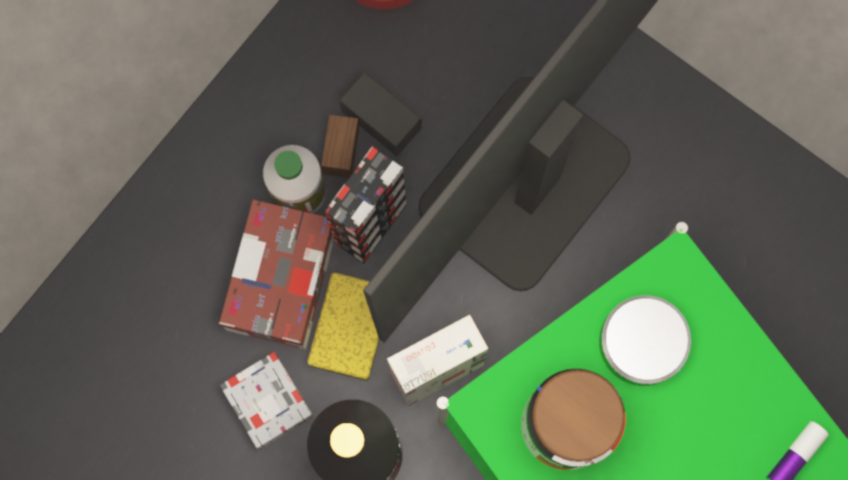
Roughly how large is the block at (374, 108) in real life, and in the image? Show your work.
Real size ≈ 9.3 cm
Opposite edges: (350, 88), (411, 139)
Size in pixels = √((411 - 350)² + (139 - 88)²) = 80 px
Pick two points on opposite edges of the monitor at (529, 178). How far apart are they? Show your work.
Real size ≈ 16.8 cm
Opposite edges: (472, 133), (584, 222)
Size in pixels = √((584 - 472)² + (222 - 133)²) = 143 px
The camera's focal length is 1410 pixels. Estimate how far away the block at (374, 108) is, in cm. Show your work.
Depth = focal length · real size / size in pixels = 1410 · 9.3 / 80 = 163.9 cm
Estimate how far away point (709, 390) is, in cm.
137.4
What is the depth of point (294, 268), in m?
1.581
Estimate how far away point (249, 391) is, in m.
1.588
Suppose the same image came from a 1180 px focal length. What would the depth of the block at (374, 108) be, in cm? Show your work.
Depth = focal length · real size / size in pixels = 1180 · 9.3 / 80 = 137.2 cm
